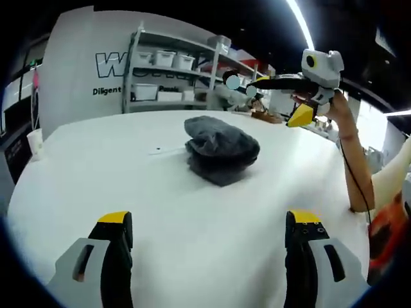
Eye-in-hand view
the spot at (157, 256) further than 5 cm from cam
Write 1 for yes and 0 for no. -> 1
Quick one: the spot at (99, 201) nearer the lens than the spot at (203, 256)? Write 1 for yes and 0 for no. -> 0
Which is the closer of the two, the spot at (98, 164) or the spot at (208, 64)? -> the spot at (98, 164)
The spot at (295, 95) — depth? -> about 24.4 cm
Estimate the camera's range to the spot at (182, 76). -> about 253.0 cm
